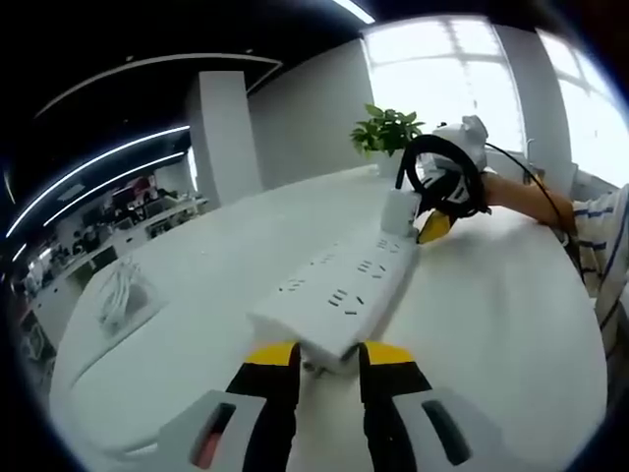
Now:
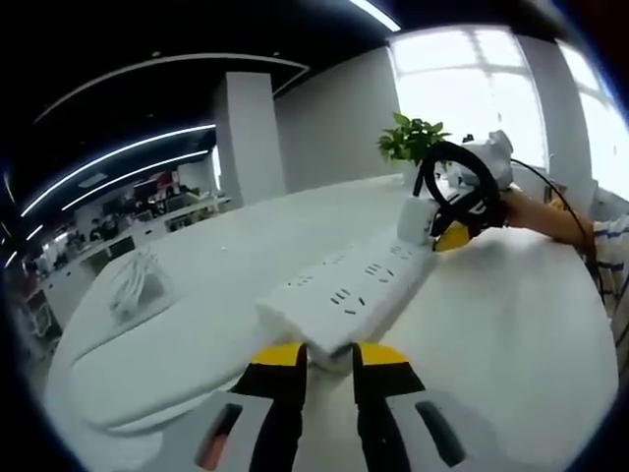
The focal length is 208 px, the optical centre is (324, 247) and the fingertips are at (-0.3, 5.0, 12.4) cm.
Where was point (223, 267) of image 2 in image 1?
[204, 270]
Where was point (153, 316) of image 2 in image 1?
[140, 326]
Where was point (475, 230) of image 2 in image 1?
[454, 218]
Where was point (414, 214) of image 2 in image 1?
[397, 207]
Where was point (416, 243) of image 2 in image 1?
[400, 235]
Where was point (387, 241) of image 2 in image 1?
[372, 235]
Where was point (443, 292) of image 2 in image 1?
[432, 284]
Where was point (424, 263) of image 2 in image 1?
[412, 255]
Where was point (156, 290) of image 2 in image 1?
[140, 299]
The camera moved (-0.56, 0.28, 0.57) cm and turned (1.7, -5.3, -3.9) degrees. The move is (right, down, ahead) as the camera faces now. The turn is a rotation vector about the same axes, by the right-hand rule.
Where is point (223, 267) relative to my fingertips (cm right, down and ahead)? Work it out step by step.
Match in image 1: (204, 270)
Lens distortion: too large to triangulate
Estimated depth ≈ 29.9 cm
Right of the camera ≈ -15.8 cm
Down from the camera ≈ 3.1 cm
From the fingertips = (right, down, depth) − fingertips = (-15.8, 3.1, 29.9) − (-0.3, 5.0, 12.4) = (-15.5, -1.9, 17.5) cm
Between the fingers? no
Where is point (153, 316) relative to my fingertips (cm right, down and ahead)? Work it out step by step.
Match in image 1: (140, 326)
Lens distortion: too large to triangulate
Estimated depth ≈ 18.6 cm
Right of the camera ≈ -21.6 cm
Down from the camera ≈ 8.6 cm
From the fingertips = (right, down, depth) − fingertips = (-21.6, 8.6, 18.6) − (-0.3, 5.0, 12.4) = (-21.3, 3.6, 6.2) cm
Between the fingers? no
